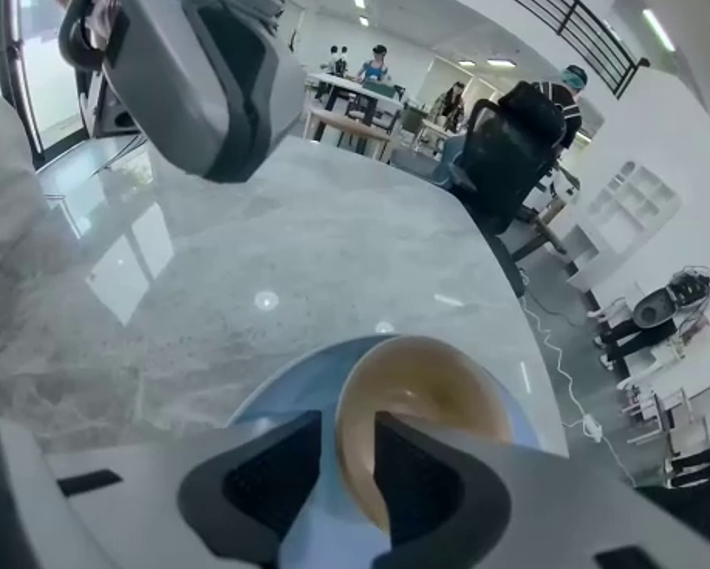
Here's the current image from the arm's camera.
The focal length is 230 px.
Along the camera's viewing axis, the bowl @ (440, 390) is 14.2 cm out.
The additional distance from the camera to the spot at (526, 211), beyond the spot at (248, 183), is 284.3 cm.
The plate @ (300, 379) is at a depth of 13.3 cm.
Measured point to point, the spot at (273, 382) and the spot at (440, 310) are 19.1 cm apart.
Of the spot at (549, 288) and the spot at (273, 382), nearest the camera position is the spot at (273, 382).
